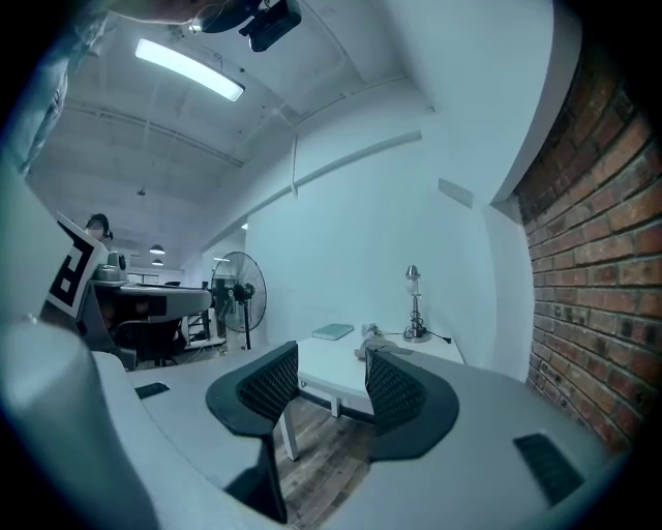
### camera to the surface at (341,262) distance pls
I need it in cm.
113.1 cm

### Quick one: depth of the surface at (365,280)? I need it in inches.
40.1 in

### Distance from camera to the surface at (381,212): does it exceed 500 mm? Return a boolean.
True

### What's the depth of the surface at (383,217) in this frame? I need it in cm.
99.6 cm

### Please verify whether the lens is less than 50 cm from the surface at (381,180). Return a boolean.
False

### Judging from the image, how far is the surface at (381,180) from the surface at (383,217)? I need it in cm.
30.0 cm

